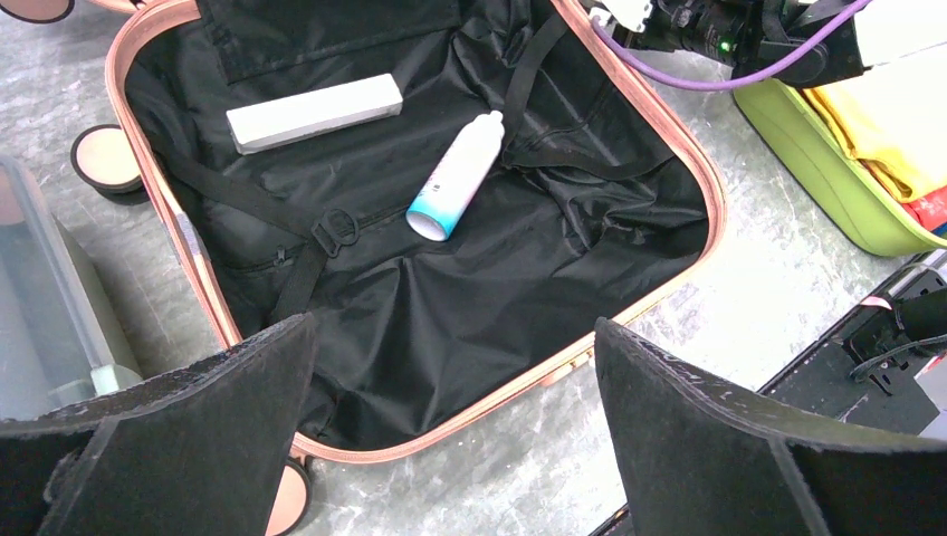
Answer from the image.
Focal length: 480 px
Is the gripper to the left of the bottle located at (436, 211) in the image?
nope
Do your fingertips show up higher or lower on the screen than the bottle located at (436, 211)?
lower
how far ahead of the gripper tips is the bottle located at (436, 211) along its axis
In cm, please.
23.2 centimetres
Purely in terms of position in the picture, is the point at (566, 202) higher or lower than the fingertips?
higher
